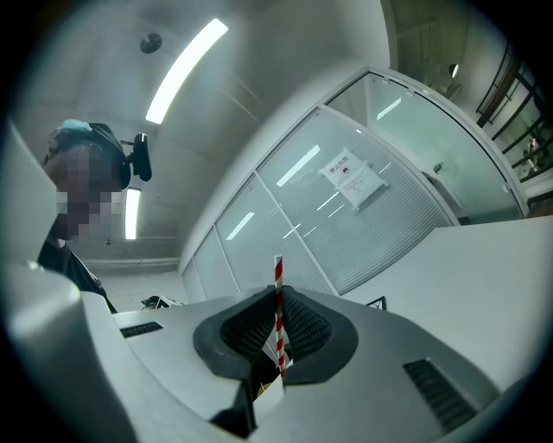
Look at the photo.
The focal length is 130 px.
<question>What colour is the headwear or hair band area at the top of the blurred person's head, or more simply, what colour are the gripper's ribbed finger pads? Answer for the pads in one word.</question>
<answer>Black</answer>
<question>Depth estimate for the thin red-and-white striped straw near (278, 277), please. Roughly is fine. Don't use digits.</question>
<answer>Ten centimetres</answer>
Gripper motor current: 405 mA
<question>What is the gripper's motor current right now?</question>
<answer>It reads 405 mA.</answer>
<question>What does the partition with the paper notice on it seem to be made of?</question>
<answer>It seems to be made of glass panels set in a light frame.</answer>
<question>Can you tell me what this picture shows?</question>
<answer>A fisheye view from a gripper shows a thin striped stick held upright between its dark jaws, with a person on the left and a glass-panelled partition under bright ceiling lights behind.</answer>
